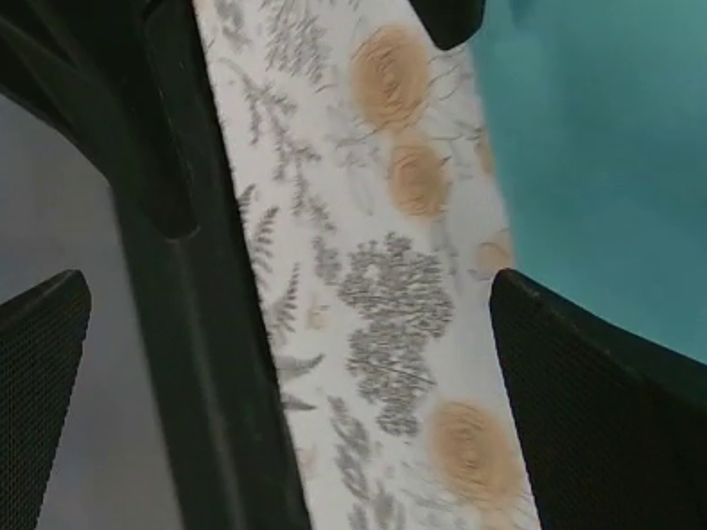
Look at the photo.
How far must you still advance to be level with the teal cloth at [672, 44]? Report lengths in inches. Reply in plain English. Answer: Roughly 2.7 inches ahead of the tips.
Give me the side offset to the teal cloth at [672, 44], measured from the fingertips. Report lengths in inches. Reply in plain English. Answer: Close to 4.0 inches to the right.
